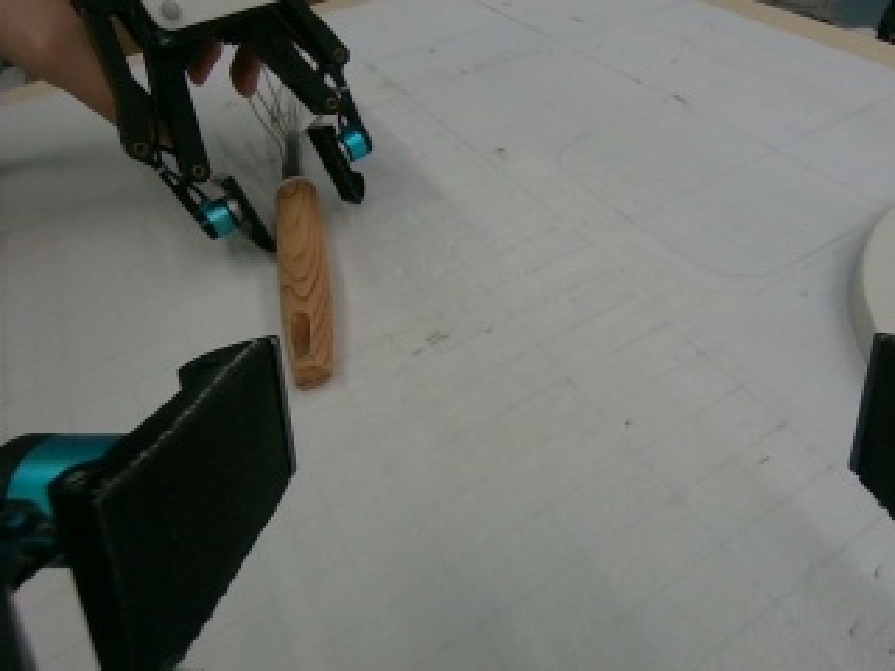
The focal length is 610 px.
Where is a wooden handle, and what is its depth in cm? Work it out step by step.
Location: (306, 300)
Edge pixels: (279, 283), (330, 280)
Span in pixels = sqrt((330 - 279)**2 + (283 - 280)**2) = 51 px
True span ~ 2.0 cm
Distance from the camera = focal length * true span / span in pixels = 610 * 2.0 / 51 = 23.9 cm
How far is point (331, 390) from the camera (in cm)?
23.1
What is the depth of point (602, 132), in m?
0.348
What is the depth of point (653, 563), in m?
0.174
